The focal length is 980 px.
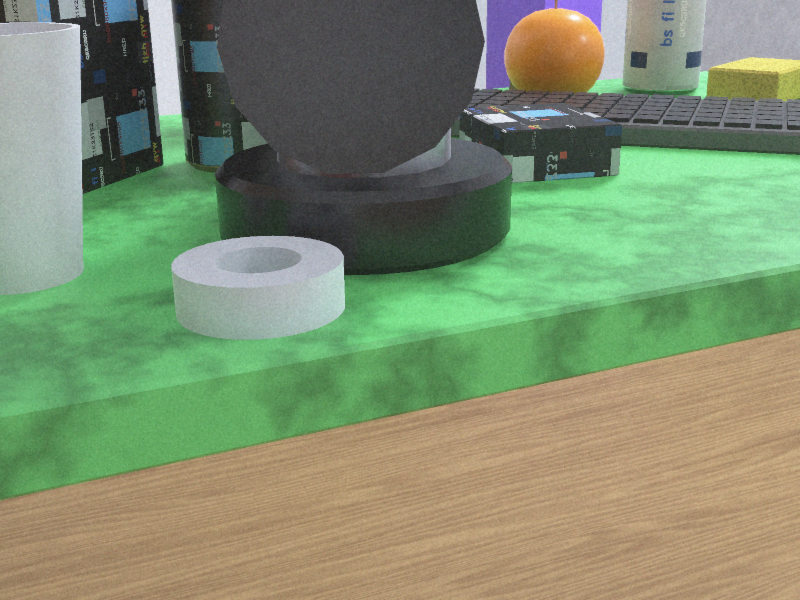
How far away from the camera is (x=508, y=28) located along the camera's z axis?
3.170m

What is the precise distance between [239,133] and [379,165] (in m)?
0.204

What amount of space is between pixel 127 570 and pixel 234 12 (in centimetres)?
144.5

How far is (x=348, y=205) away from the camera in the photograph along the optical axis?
38.9cm

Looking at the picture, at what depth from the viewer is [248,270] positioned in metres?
0.378

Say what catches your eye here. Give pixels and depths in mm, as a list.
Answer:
- sponge (755, 79): 743 mm

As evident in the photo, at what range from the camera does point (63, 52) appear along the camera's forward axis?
369mm

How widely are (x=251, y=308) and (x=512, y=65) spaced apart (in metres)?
0.522

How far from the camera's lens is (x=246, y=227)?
41.3 centimetres

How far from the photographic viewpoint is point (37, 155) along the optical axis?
1.217 ft

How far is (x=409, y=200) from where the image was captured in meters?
0.392

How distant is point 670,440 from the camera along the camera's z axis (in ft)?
6.708

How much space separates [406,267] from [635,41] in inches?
20.97

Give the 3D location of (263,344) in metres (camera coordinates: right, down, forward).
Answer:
(-0.046, 0.015, 0.335)

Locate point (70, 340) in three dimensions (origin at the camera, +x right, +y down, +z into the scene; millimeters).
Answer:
(-114, 14, 341)

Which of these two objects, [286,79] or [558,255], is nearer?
[286,79]

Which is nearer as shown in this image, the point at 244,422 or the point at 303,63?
the point at 244,422

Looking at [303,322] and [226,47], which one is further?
[226,47]
